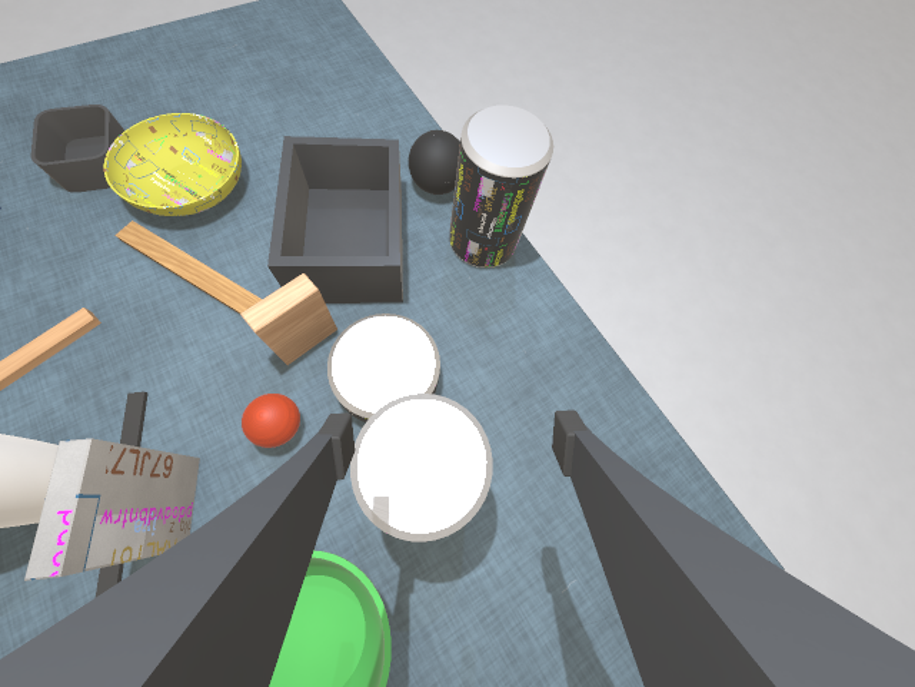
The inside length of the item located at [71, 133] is 6.1 cm.
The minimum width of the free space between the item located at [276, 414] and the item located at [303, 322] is 2.9 cm.
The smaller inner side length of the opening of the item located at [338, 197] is 7.9 cm.
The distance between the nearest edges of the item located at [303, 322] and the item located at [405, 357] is 1.7 cm.
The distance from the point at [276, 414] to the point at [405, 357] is 9.8 cm.
